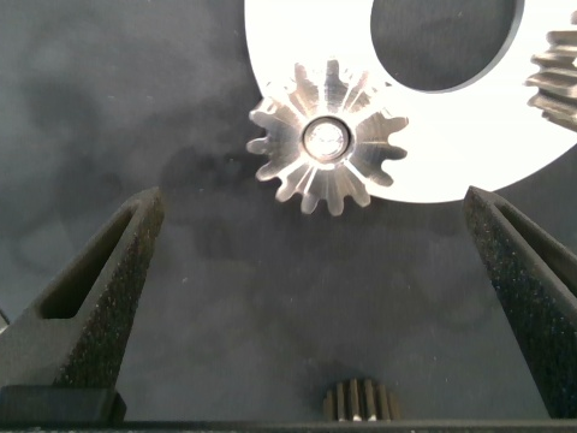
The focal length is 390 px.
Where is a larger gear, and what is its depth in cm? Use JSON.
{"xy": [328, 125], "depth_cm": 11.5}
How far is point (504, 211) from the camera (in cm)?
10.8
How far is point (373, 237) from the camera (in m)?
0.179
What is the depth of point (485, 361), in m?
0.205
